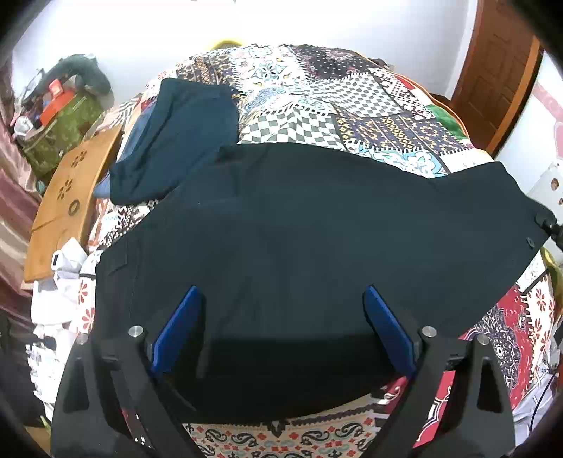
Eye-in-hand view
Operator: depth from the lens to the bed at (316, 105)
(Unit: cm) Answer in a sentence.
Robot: The range from the camera to the bed at (316, 105) is 33.6 cm.
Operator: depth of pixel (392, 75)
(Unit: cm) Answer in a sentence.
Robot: The range from the camera to pixel (392, 75) is 44.8 cm.
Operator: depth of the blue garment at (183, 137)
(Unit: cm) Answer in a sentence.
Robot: The range from the camera to the blue garment at (183, 137) is 35.3 cm.
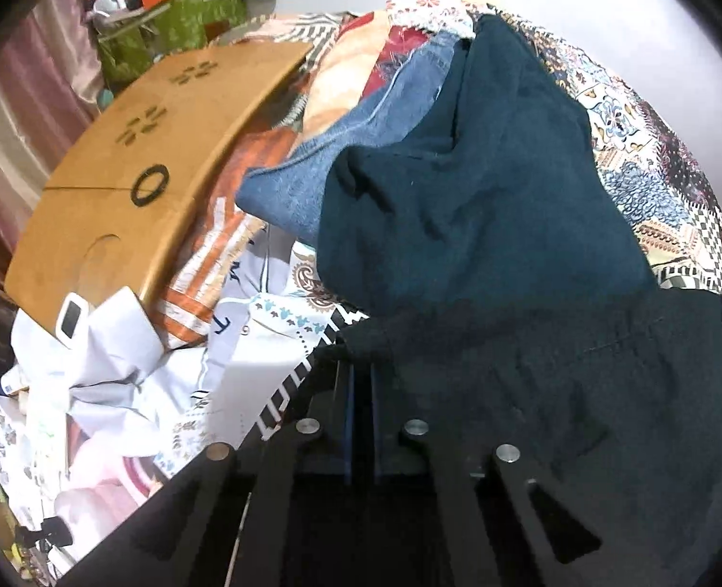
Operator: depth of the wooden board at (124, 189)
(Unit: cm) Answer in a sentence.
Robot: The range from the camera to the wooden board at (124, 189) is 20.5 cm.
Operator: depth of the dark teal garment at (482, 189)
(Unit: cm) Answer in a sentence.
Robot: The range from the camera to the dark teal garment at (482, 189) is 15.1 cm.
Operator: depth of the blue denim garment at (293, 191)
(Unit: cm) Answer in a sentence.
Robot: The range from the camera to the blue denim garment at (293, 191) is 15.1 cm.
